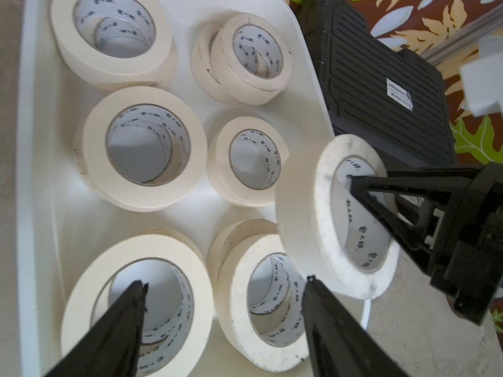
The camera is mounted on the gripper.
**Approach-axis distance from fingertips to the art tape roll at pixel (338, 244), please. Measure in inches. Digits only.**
2.3

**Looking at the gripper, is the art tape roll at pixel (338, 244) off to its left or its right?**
right

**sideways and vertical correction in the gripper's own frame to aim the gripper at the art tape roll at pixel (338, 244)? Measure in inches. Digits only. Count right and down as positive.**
(2.8, 1.3)

